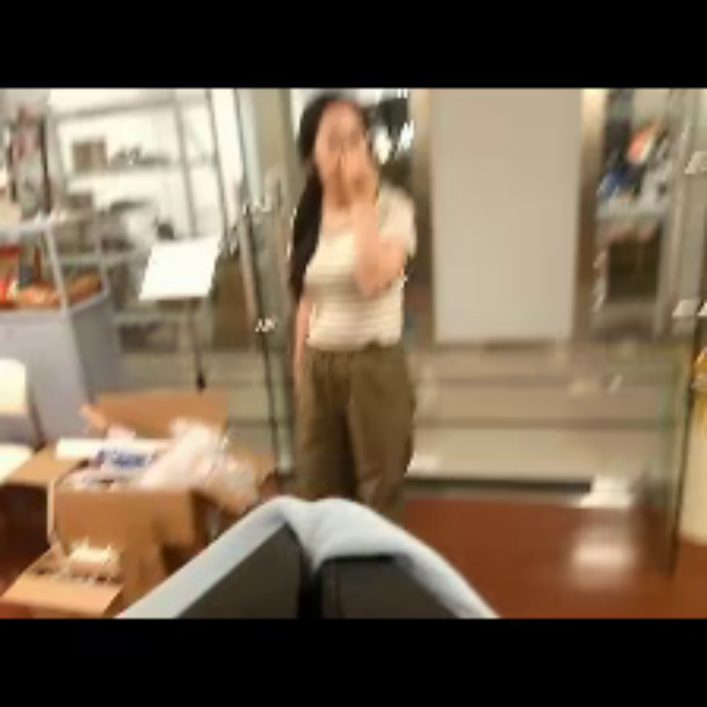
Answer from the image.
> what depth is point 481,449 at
around 2.684 meters
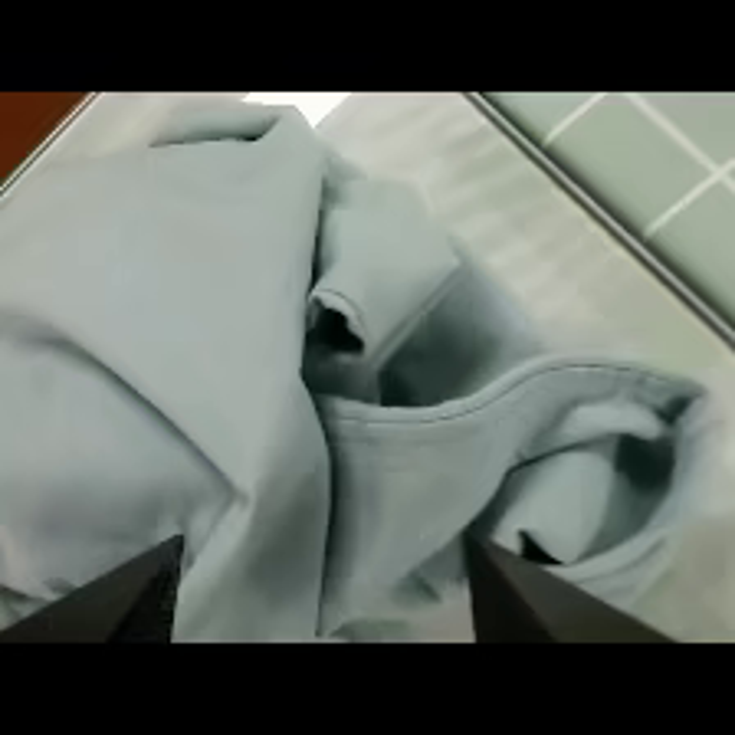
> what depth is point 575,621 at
around 0.140 meters
